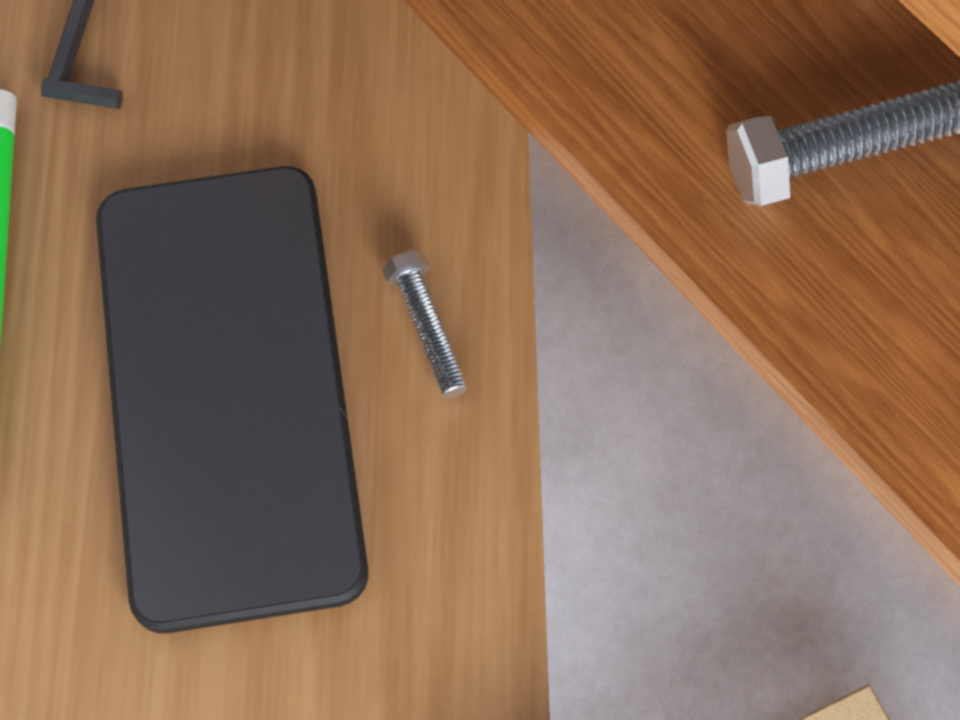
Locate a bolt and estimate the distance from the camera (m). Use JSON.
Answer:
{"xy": [425, 318], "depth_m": 0.546}

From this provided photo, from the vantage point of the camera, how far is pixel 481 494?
53.5cm

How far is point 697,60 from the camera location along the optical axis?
0.574m

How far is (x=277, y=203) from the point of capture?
0.563m

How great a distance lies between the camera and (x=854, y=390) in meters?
0.530

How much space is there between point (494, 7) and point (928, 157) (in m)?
0.145

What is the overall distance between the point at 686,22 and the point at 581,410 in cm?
13.3

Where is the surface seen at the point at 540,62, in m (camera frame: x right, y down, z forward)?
(0.019, -0.094, 0.574)

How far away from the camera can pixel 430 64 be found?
591 mm

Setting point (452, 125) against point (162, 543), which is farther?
point (452, 125)

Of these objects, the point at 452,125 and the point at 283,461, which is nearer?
the point at 283,461

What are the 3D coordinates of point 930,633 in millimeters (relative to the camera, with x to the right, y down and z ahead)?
(129, 78, 517)

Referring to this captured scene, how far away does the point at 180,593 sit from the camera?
0.516 m

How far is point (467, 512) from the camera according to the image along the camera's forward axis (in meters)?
0.533

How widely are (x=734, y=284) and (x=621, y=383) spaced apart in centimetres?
4.5

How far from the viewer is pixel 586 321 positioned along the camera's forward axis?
0.555 metres

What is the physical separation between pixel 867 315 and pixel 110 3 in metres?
0.268
